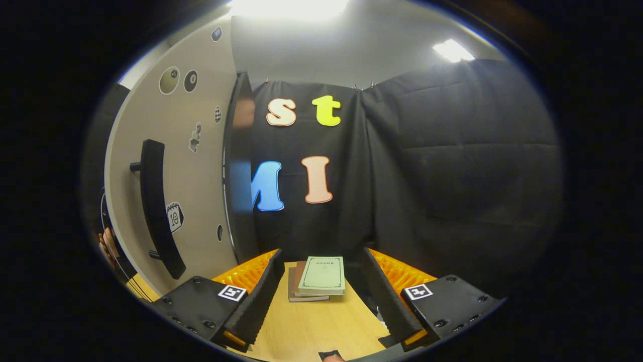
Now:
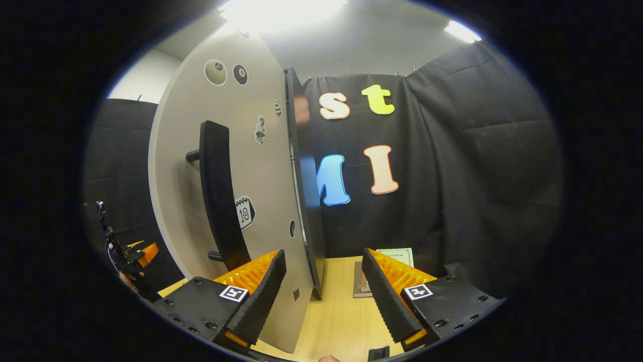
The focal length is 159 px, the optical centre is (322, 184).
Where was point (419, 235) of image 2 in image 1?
[351, 245]
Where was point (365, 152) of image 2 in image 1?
[303, 161]
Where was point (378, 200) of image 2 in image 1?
[312, 209]
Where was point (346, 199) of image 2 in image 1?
[280, 206]
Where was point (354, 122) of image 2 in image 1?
[298, 130]
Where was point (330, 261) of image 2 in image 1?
hidden
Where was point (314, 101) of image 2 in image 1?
[263, 105]
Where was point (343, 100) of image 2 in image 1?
[292, 108]
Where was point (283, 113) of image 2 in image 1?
[222, 119]
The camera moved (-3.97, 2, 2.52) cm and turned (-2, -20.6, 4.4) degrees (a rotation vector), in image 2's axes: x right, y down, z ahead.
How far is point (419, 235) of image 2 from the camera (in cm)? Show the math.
In image 1: (351, 245)
Lens distortion: too large to triangulate
Depth ≈ 71.8 cm
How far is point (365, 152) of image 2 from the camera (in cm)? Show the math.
In image 1: (303, 161)
Lens distortion: small
Without the rotation = (303, 161) rotated by (2, 20.6, -4.4) degrees = (359, 154)
Shift in x = 359 − 365 = -6 px, too small to triangulate
Depth ≈ 82.1 cm
